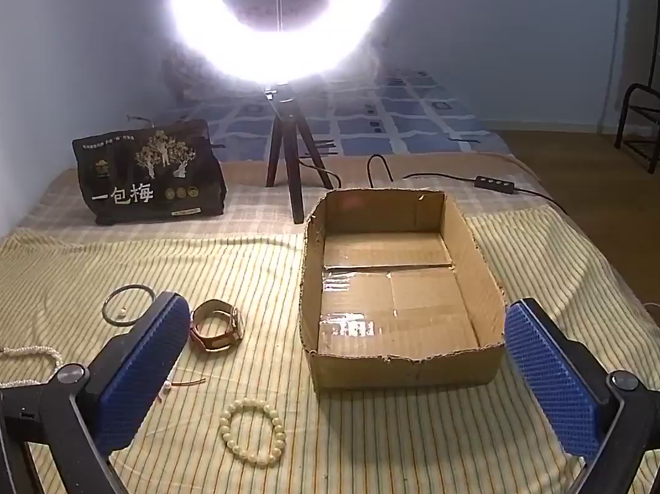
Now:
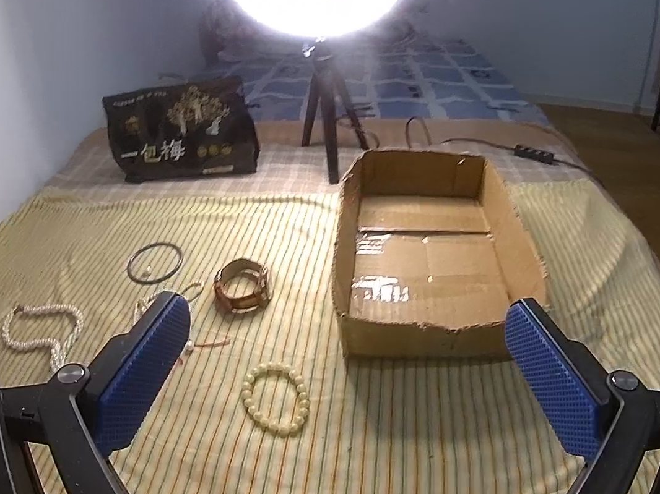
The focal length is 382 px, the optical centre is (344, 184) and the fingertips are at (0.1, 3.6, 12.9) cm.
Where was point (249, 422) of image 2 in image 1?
[228, 455]
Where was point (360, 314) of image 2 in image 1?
[328, 350]
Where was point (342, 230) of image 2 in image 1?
[308, 269]
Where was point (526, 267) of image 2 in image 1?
[488, 296]
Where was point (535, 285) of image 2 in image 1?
[496, 314]
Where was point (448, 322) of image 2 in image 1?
[413, 353]
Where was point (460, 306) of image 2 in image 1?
[426, 337]
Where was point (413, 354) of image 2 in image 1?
[382, 385]
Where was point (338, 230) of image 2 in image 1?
[305, 269]
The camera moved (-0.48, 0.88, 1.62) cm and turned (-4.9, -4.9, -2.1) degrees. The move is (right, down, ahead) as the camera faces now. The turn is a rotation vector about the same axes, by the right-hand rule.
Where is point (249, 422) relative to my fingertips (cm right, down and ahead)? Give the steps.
Same point in image 1: (228, 455)
Lens distortion: too large to triangulate
Depth: about 24.7 cm
Right of the camera: about -7.4 cm
Down from the camera: about 18.4 cm
From the fingertips = (right, down, depth) - fingertips = (-7.4, 18.4, 24.7) - (0.1, 3.6, 12.9) = (-7.5, 14.8, 11.8) cm
Would closing now pinch that exact spot? no
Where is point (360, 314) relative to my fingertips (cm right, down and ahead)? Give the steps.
Same point in image 1: (328, 350)
Lens distortion: small
Corrected for the turn = (328, 350) rotated by (4.9, 4.9, 2.1) degrees = (355, 312)
Shift in x = 355 - 360 = -5 px, too small to triangulate
Depth: about 33.1 cm
Right of the camera: about 1.4 cm
Down from the camera: about 11.7 cm
From the fingertips = (right, down, depth) - fingertips = (1.4, 11.7, 33.1) - (0.1, 3.6, 12.9) = (1.3, 8.1, 20.2) cm
Would closing now pinch that exact spot? no
